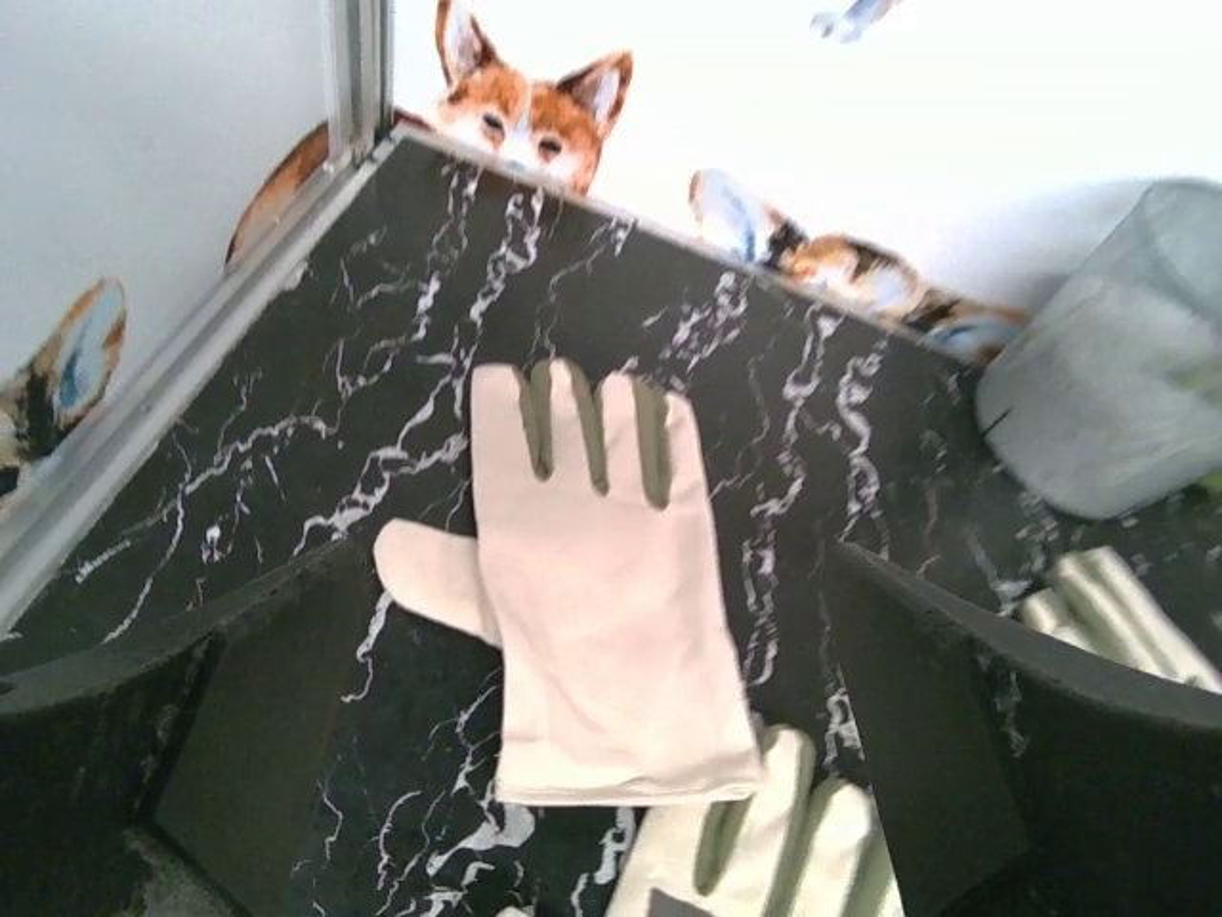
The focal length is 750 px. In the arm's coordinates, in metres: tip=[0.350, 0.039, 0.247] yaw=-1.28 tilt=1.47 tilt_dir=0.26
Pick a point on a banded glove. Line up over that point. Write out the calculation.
Banded glove: at (587, 574)
Where the gripper would land: (465, 786)
Offset right in the image ≈ 0.051 m
Offset up in the image ≈ 0.106 m
Image right, in the arm's axes = (cos(yaw), sin(yaw)) = (cos(-1.28), sin(-1.28)) = (0.287, -0.958)
Image up, in the arm's axes = (-sin(yaw), cos(yaw)) = (0.958, 0.287)
Move = offset right × image right + offset up × image up = 0.051 × (0.287, -0.958) + 0.106 × (0.958, 0.287) = (0.116, -0.018) m
New position = tip + move = (0.350, 0.039) + (0.116, -0.018) = (0.466, 0.021) m
Length of the move = √(0.116² + (-0.018)²) = 0.117 m
Lined up before moving (within 0.02 m)? 0.117 ≥ 0.02, so no
